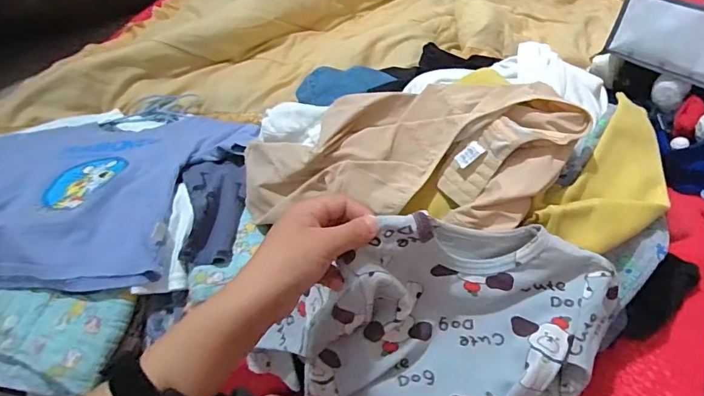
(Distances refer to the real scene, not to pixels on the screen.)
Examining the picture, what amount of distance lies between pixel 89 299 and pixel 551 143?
536 millimetres

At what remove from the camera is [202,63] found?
103.2cm

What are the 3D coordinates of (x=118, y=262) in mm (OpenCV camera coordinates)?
(-262, 71, 586)

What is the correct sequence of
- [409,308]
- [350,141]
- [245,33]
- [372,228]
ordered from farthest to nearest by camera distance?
[245,33], [350,141], [409,308], [372,228]

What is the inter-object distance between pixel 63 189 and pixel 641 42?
0.91 meters

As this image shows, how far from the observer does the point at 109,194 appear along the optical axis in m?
0.65

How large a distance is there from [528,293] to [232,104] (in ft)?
2.27

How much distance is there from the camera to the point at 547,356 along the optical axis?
43.7 centimetres

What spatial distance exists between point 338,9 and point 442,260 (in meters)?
0.89

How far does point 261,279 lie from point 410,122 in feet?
0.83

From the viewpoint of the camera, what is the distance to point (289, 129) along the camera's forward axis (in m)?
0.58

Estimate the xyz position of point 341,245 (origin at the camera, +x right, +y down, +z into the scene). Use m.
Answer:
(-0.006, 0.036, 0.378)

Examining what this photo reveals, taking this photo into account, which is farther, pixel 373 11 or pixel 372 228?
pixel 373 11

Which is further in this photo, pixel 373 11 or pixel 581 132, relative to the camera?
pixel 373 11

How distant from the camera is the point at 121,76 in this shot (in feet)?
3.20

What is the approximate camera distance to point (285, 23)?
3.550 ft

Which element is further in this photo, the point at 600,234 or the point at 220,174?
the point at 220,174

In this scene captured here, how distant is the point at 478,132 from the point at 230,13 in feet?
2.48

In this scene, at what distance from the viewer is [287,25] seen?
108.8 centimetres

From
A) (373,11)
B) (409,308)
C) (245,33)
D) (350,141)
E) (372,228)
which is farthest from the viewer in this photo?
(373,11)

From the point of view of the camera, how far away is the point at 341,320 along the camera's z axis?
42.8 centimetres

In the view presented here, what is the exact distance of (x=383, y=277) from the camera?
408 mm

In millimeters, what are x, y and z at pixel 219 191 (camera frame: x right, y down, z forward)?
(-160, -10, 609)
